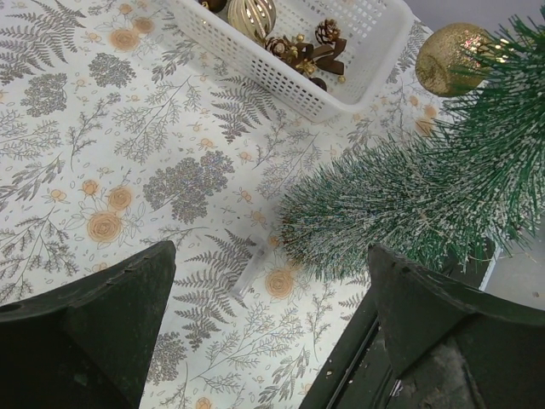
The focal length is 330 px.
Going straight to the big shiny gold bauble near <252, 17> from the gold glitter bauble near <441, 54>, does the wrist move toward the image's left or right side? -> left
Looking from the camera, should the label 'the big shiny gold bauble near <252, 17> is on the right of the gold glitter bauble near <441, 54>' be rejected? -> yes
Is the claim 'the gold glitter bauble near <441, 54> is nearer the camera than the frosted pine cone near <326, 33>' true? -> yes
